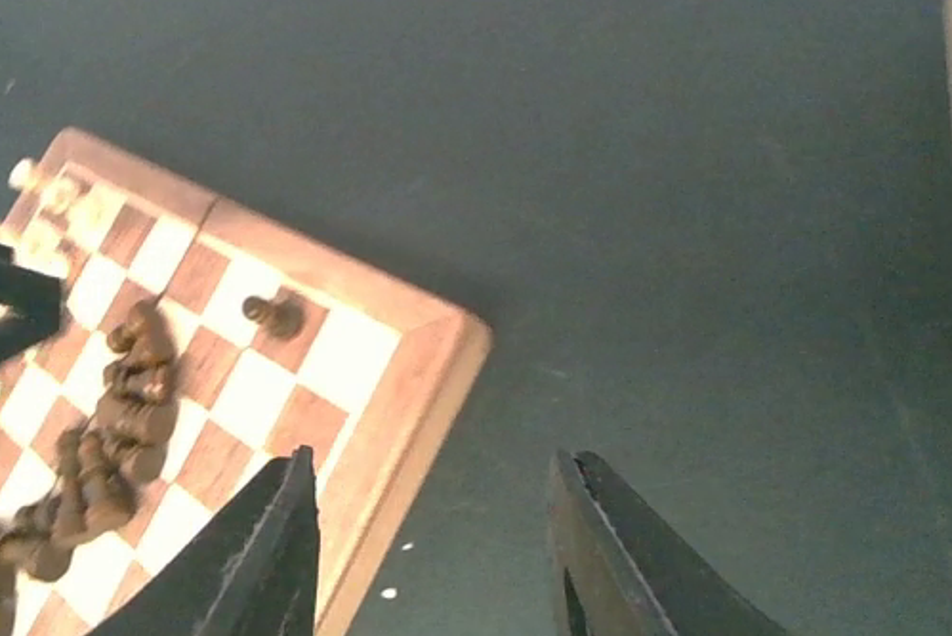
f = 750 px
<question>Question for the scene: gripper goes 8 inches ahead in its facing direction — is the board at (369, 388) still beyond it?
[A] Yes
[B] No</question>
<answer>[B] No</answer>
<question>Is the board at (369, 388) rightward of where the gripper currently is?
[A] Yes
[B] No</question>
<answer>[B] No</answer>
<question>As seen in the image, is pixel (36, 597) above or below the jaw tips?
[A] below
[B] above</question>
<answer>[A] below</answer>
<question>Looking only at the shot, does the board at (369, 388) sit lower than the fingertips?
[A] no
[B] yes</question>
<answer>[A] no</answer>
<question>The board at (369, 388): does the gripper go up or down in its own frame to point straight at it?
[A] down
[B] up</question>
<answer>[A] down</answer>
